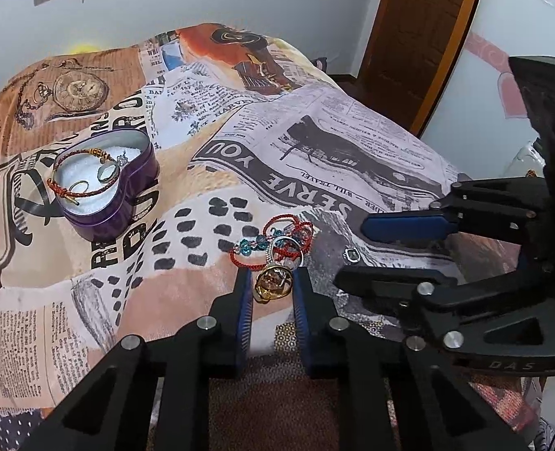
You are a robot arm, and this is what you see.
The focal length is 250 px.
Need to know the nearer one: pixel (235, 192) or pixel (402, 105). Pixel (235, 192).
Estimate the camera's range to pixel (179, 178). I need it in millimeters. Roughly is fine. 183 mm.
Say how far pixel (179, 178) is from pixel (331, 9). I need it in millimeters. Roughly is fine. 1922 mm.
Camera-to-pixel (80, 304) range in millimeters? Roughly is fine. 125 mm.
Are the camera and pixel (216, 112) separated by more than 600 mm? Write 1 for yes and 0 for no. 0
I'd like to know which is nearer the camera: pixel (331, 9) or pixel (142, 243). Pixel (142, 243).
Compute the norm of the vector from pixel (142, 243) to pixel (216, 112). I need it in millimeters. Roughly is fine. 161 mm.
